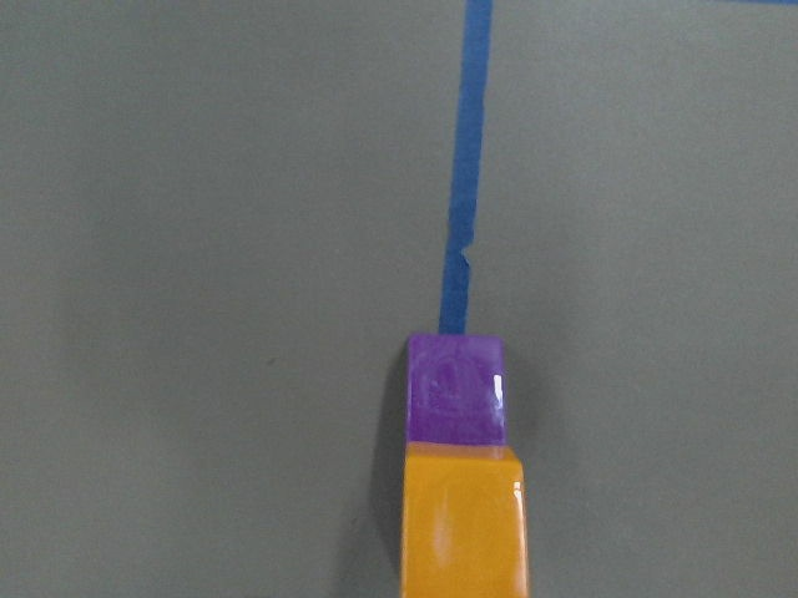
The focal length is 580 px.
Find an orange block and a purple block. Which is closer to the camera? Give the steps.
Orange block: at (464, 523), depth ≈ 14.9 cm
Purple block: at (455, 370), depth ≈ 19.1 cm
Depths: 14.9 < 19.1
Closer: orange block
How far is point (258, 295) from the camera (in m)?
0.21
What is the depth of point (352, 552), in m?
0.21
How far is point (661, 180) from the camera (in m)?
0.21
